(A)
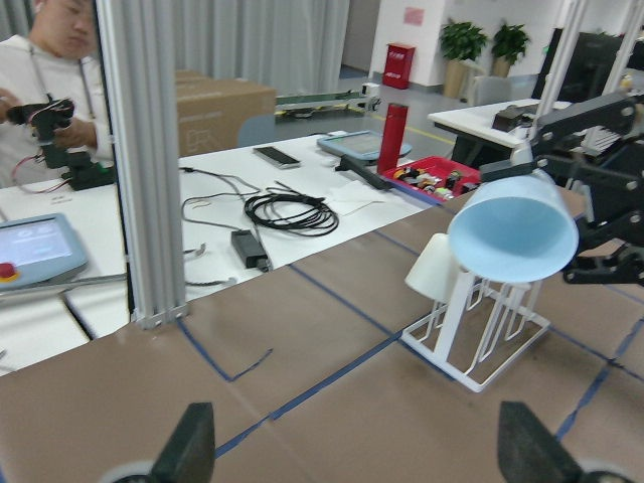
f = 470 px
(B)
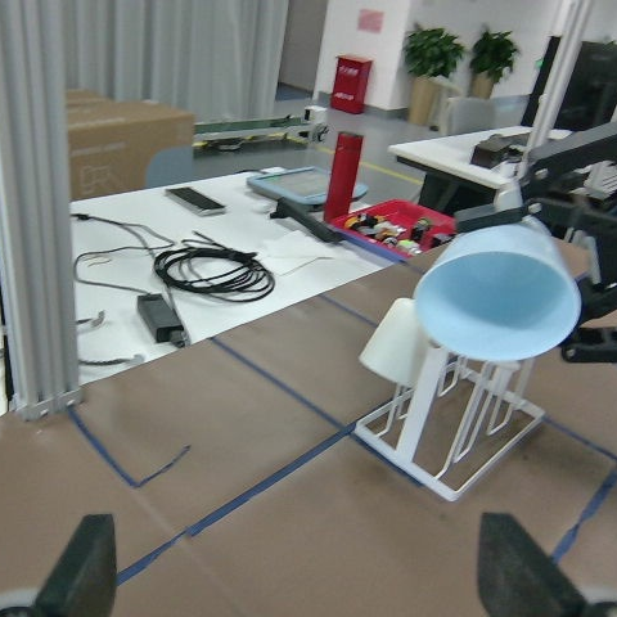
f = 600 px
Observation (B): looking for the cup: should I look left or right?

right

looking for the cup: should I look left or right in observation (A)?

right

